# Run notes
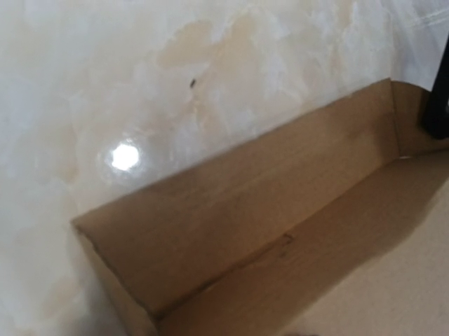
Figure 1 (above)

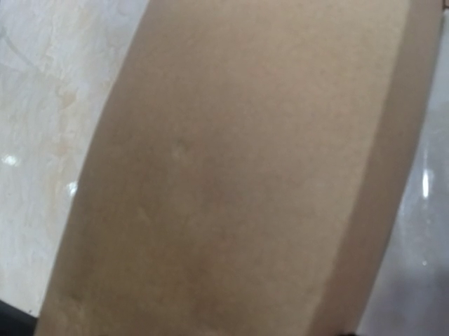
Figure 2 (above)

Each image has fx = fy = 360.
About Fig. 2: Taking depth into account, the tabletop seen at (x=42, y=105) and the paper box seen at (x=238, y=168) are 237mm apart.
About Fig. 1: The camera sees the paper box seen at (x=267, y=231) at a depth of 143mm.
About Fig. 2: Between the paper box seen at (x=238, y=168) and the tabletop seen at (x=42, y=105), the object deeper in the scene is the tabletop.
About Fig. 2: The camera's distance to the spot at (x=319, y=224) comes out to 69mm.
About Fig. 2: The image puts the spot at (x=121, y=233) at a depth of 98mm.
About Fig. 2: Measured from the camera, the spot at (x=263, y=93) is 82mm away.
